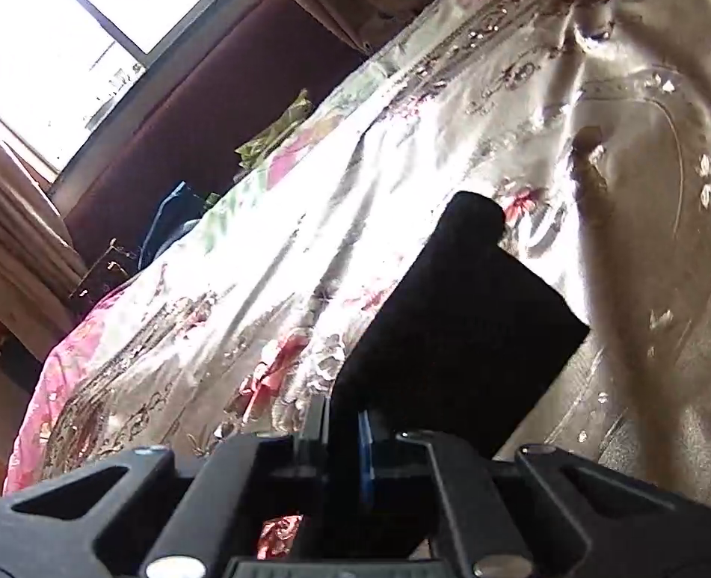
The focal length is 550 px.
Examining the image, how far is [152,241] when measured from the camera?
6.203 ft

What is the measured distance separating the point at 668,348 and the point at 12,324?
2.540 meters

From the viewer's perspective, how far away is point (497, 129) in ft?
1.548

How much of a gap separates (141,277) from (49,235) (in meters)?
1.178

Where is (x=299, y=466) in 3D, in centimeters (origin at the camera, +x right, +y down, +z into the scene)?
(-1.0, 3.1, 9.3)

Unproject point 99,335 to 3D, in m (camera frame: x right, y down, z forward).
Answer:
(-0.598, 0.111, 1.198)

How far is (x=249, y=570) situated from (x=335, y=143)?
0.793 m

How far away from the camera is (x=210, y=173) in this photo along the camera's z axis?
2081 millimetres

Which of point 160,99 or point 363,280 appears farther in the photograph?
point 160,99

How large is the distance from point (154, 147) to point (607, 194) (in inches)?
81.33

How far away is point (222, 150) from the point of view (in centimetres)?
207.3

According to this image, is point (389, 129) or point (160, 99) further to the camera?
point (160, 99)

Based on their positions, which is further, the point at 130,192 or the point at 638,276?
the point at 130,192

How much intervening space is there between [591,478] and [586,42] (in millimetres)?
474

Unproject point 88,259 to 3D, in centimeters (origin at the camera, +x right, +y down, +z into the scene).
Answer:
(-113.7, -12.3, 217.4)

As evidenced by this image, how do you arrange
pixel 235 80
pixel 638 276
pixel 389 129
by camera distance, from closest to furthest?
pixel 638 276 < pixel 389 129 < pixel 235 80

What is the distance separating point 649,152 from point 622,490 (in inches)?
11.56

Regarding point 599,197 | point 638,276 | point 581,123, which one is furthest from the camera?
point 581,123

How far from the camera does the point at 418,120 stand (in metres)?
0.623

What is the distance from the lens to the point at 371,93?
86.1 centimetres

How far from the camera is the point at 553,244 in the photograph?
0.317 metres

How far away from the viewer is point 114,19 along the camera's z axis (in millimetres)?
2088

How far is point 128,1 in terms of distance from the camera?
206.6cm
